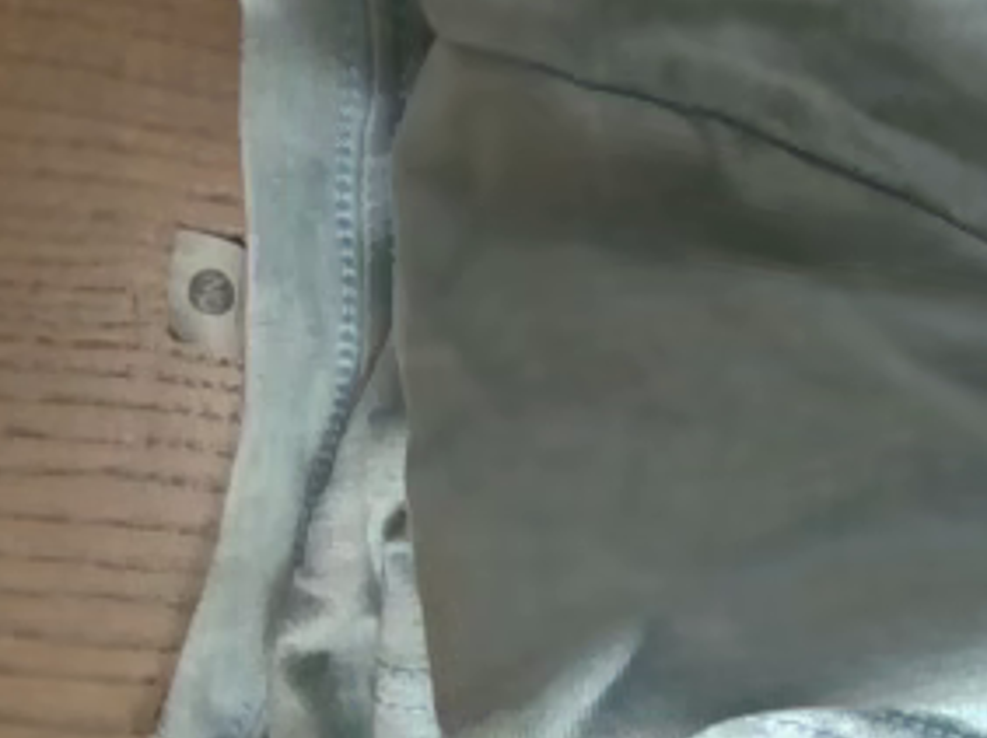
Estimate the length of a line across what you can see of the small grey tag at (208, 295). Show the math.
Actual size ≈ 1.7 cm
Opposite edges: (208, 236), (208, 355)
Size in pixels = 355 - 236 = 119 px
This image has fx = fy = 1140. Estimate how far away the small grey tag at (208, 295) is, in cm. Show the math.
Distance = focal length · actual size / size in pixels = 1140 · 1.7 / 119 = 16.3 cm
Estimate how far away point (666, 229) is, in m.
0.151
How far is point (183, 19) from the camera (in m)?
0.144
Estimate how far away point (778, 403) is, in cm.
15.2
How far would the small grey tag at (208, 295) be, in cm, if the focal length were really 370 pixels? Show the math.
Distance = focal length · actual size / size in pixels = 370 · 1.7 / 119 = 5.3 cm
